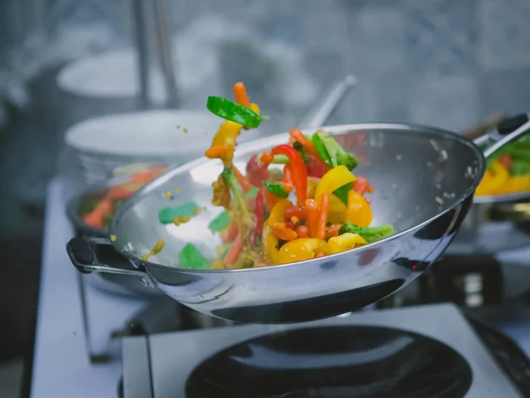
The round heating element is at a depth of 101.8 centimeters.
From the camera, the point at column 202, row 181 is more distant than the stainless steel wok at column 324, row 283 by 19.0 centimeters.
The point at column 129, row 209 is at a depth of 103.3 centimeters.
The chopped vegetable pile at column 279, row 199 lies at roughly 98.3 centimeters from the camera.
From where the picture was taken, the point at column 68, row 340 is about 120.0 centimeters away.
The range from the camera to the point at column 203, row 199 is 108.2 centimeters.
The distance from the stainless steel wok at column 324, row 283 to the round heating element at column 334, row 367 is 14.8 centimeters.
